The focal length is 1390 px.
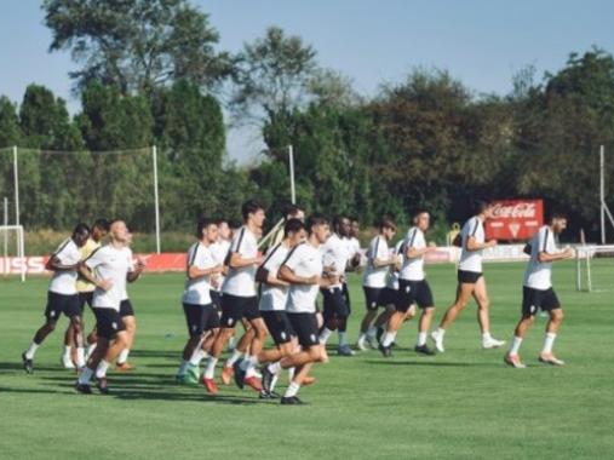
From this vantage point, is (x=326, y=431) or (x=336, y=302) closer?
(x=326, y=431)

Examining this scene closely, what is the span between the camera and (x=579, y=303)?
1387 inches

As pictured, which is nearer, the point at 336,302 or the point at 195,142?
the point at 336,302

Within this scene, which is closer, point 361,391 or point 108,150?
point 361,391

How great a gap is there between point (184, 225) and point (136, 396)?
160 feet

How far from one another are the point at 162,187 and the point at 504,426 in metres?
52.6

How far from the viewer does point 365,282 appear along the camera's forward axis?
2416 cm

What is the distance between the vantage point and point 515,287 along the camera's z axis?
44.3 metres

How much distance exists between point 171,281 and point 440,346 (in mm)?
32817

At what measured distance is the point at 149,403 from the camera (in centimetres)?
1670

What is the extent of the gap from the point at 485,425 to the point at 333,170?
2506 inches

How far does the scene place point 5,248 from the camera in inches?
2344

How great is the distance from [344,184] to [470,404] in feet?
204

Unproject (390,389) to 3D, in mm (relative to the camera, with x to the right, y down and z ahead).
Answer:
(1050, 2005, 17613)

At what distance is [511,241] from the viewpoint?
250 feet

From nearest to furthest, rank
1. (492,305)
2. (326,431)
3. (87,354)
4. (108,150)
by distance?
(326,431) < (87,354) < (492,305) < (108,150)

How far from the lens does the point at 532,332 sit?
86.8ft

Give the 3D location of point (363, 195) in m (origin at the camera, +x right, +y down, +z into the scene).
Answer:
(3.17, -1.92, 77.91)

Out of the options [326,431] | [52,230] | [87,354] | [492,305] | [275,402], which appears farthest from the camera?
[52,230]

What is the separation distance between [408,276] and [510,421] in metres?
9.56

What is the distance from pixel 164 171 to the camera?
6663 centimetres

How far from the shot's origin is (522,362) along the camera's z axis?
20.7 m

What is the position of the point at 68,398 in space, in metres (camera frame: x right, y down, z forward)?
(-2.98, 2.11, 17.30)
